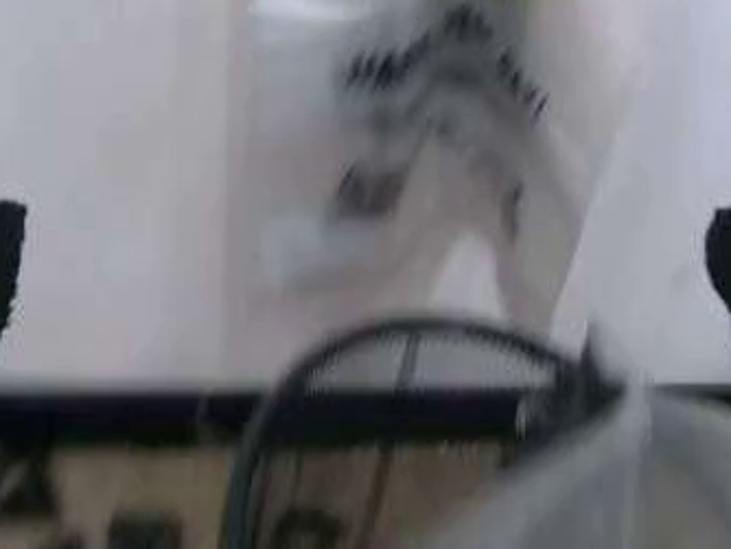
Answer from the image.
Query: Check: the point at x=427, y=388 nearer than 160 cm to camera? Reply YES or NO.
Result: YES
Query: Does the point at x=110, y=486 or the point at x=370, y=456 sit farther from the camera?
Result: point at x=370, y=456
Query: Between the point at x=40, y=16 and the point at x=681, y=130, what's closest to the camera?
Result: point at x=40, y=16
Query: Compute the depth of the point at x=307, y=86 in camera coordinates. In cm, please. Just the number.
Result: 41.5
